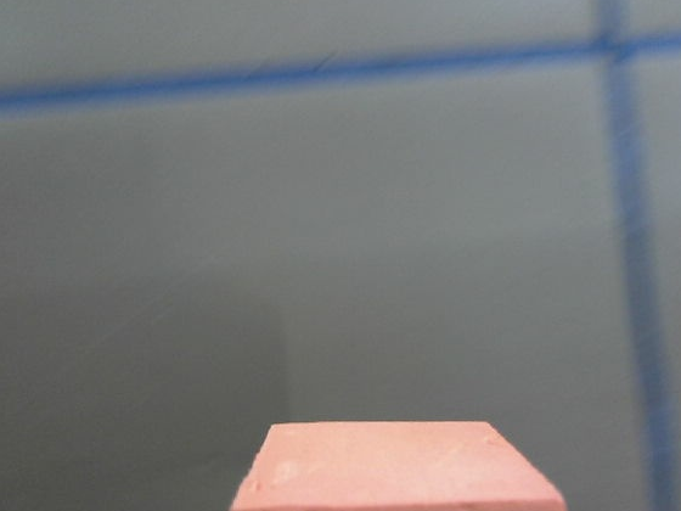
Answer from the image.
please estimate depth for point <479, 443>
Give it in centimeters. 14.3 centimeters
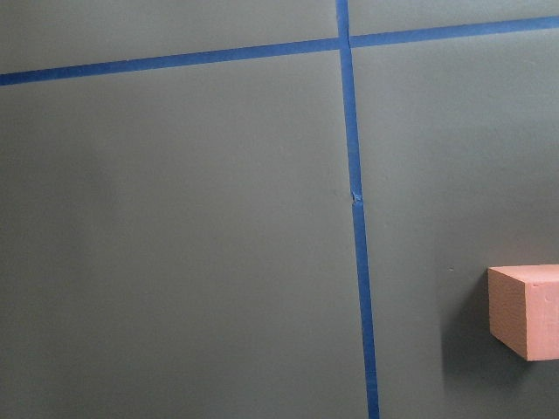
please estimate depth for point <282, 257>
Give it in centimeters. 36.1 centimeters
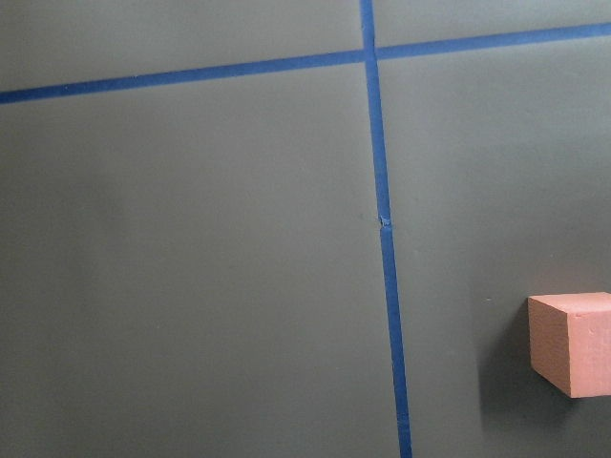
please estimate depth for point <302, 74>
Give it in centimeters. 35.5 centimeters
